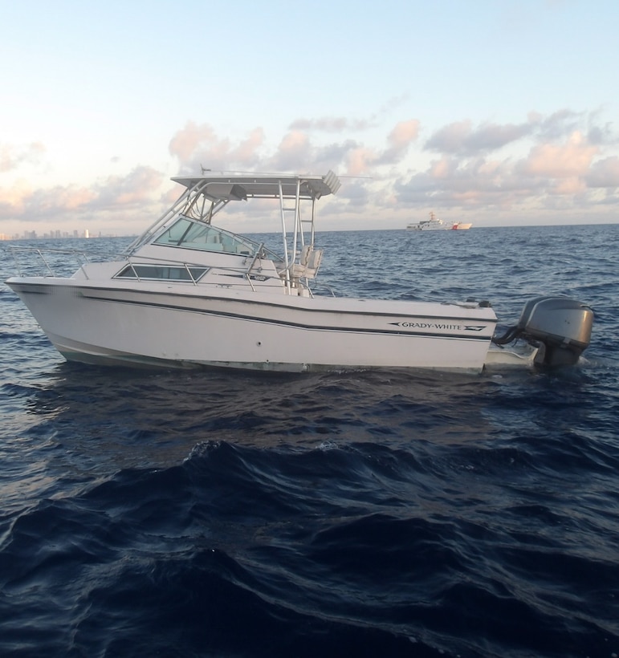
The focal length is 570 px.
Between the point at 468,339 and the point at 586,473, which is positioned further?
the point at 468,339

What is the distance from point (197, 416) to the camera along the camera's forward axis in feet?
22.9

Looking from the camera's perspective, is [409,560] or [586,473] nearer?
[409,560]

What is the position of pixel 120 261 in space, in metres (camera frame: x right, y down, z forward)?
(-2.90, -1.03, 8.71)

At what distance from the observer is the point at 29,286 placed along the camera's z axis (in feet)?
28.0

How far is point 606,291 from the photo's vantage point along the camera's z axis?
16.3 meters

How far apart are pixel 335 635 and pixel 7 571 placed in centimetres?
233

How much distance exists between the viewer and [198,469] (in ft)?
17.8

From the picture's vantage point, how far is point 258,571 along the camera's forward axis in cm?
385

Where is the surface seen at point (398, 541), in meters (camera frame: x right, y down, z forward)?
(0.66, 1.57, 4.20)

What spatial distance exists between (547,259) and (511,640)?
28.1 meters

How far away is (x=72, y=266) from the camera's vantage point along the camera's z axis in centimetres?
2808

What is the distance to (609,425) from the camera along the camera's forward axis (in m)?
6.60

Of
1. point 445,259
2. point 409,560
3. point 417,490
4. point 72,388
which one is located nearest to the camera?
point 409,560

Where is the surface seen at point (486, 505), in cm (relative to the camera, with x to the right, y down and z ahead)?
(149, 149, 478)

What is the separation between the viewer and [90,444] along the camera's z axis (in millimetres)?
6156

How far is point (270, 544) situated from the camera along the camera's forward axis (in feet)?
13.8

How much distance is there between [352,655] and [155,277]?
666 centimetres

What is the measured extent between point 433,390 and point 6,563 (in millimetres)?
5710

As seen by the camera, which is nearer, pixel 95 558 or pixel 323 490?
pixel 95 558

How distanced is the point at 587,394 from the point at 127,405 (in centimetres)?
618

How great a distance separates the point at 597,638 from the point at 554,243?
4990cm

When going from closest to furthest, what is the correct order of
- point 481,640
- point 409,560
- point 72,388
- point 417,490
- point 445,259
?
point 481,640
point 409,560
point 417,490
point 72,388
point 445,259
